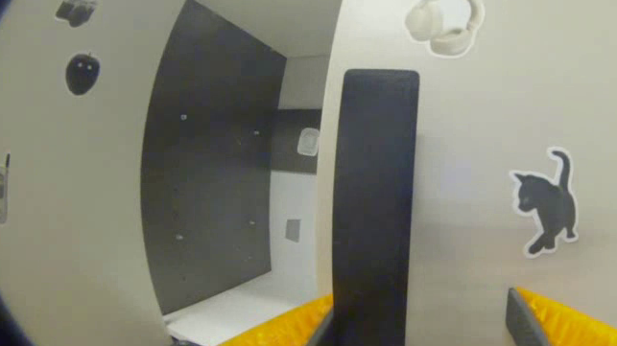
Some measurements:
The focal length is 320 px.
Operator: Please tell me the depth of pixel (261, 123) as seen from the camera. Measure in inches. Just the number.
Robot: 19.5
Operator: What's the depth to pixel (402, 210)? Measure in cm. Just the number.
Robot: 11.1
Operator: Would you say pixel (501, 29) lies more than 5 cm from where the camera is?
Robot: Yes.
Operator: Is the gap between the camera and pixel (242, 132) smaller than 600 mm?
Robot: Yes.
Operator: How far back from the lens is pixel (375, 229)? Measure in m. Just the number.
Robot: 0.115
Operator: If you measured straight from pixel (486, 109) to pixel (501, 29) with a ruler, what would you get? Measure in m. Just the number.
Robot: 0.055
